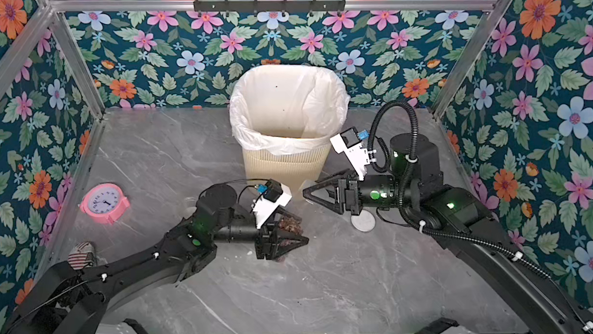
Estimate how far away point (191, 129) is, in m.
1.175
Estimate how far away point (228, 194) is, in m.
0.632
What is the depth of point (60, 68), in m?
1.049
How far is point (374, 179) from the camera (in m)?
0.612
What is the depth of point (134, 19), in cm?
99.9
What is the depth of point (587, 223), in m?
0.733
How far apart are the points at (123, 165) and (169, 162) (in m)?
0.142
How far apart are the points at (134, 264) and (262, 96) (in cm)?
56.7
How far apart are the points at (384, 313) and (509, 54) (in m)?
0.746
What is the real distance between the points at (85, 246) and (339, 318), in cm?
63.8
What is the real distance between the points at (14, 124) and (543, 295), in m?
1.036
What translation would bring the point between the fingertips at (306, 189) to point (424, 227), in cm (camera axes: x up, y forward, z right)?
-3.7, -14.4, 15.3
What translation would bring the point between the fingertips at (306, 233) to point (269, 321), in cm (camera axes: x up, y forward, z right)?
-22.5, 9.9, -7.0
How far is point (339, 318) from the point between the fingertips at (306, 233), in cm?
26.5
